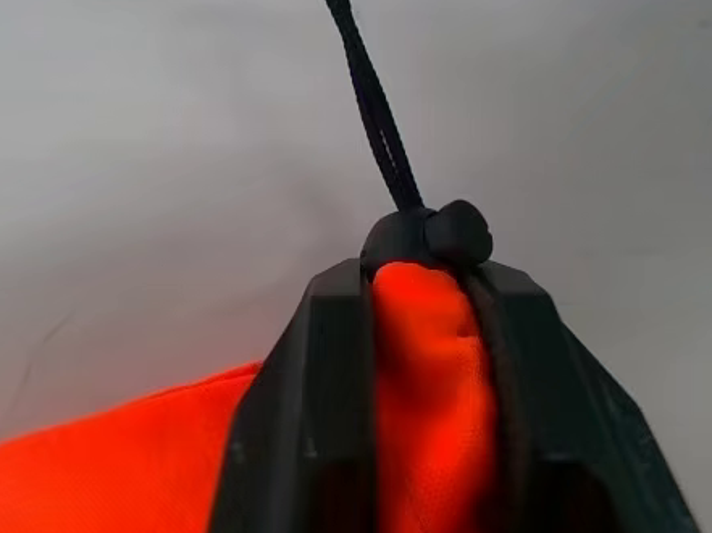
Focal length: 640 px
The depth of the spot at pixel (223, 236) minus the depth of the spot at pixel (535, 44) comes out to -2.3 cm.
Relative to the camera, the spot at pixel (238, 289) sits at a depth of 11.5 cm.
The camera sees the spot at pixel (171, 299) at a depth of 11.5 cm.
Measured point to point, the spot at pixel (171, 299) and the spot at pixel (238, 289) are 1.2 cm apart.
